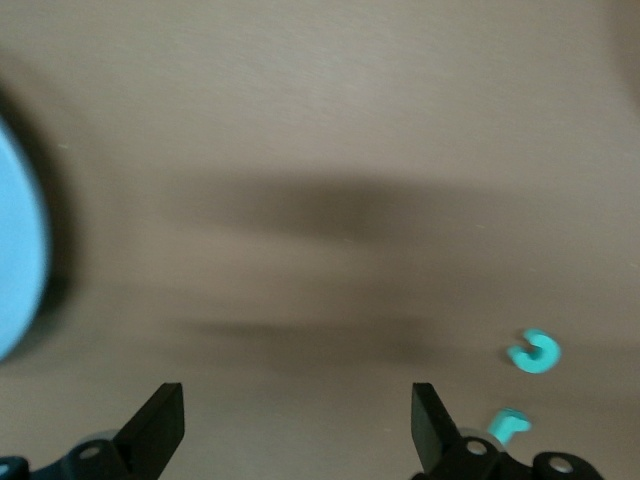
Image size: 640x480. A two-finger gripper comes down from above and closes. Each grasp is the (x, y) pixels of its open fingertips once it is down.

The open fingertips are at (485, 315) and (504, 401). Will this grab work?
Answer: No

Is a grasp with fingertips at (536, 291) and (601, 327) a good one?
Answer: No

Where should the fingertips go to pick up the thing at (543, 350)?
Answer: [[508, 331], [559, 369]]

